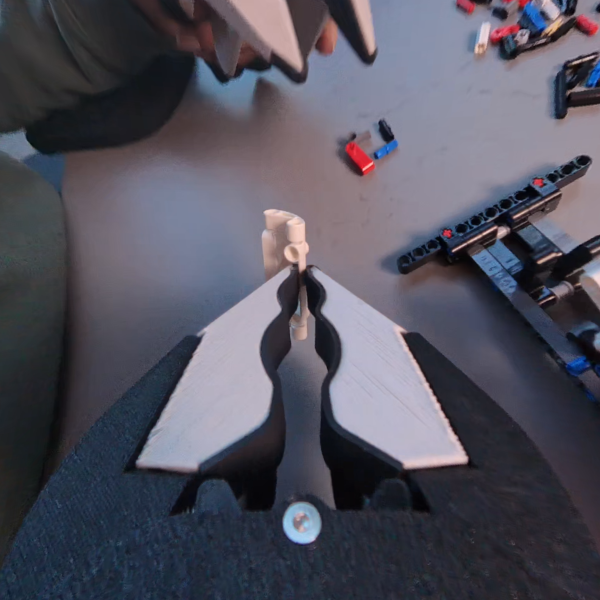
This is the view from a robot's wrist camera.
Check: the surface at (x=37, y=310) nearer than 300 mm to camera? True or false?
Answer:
true
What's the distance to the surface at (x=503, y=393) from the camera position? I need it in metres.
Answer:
0.152 m
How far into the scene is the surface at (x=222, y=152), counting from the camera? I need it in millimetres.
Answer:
263 mm
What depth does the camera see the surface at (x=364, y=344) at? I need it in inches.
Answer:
3.6 in
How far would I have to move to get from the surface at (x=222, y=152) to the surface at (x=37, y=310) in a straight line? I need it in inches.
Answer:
6.6 in
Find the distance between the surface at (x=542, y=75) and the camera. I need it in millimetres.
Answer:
199 mm
